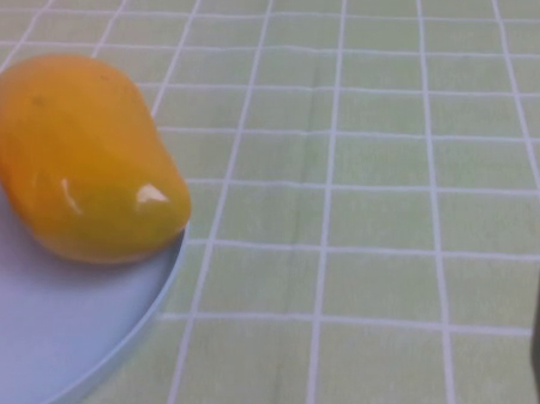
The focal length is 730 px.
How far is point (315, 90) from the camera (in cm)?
40.9
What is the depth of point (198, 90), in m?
0.410
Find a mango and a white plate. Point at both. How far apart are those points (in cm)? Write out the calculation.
Mango: pixel (94, 184), depth ≈ 27.8 cm
White plate: pixel (35, 325), depth ≈ 28.4 cm
Offset in the image plane ≈ 6.0 cm
Depth offset = 28.4 − 27.8 = 0.6 cm
Straight-line distance = √(offset in the image plane² + depth offset²) = √(6.0² + 0.6²) = 6.0 cm
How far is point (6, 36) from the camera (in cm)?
45.8
